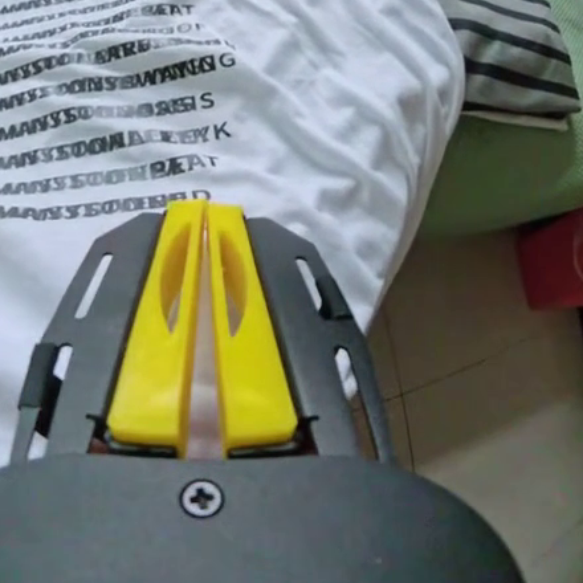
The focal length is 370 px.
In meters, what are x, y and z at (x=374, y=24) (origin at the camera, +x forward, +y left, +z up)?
(0.236, -0.073, 0.198)

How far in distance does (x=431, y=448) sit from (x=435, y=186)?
26.10 inches

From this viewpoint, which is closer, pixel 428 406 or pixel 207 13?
pixel 207 13

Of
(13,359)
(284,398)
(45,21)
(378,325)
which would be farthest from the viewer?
(378,325)

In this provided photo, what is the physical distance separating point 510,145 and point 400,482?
1.205 feet

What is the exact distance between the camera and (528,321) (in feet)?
2.916

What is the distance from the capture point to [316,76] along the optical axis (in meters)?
0.236

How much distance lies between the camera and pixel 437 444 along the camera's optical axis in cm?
77.4

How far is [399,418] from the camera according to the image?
0.760 m

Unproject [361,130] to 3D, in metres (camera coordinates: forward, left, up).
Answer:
(0.228, -0.049, 0.103)

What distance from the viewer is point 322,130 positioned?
0.745 ft

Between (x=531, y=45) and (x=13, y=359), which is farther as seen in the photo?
(x=531, y=45)

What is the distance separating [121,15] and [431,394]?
0.842m

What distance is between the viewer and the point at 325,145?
8.83 inches

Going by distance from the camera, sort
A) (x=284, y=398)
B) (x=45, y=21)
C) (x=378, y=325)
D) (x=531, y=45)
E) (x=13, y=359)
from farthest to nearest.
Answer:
(x=378, y=325)
(x=531, y=45)
(x=45, y=21)
(x=13, y=359)
(x=284, y=398)

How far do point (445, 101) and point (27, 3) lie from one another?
14.55 inches

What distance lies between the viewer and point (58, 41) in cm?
20.3

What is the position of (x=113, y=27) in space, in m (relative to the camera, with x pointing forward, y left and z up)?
(0.214, 0.133, 0.202)

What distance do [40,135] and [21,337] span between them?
13.6cm

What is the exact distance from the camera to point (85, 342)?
70 mm

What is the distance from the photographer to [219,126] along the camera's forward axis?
22.4 centimetres

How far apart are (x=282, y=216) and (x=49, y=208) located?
145mm

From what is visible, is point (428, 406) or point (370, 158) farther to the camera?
point (428, 406)
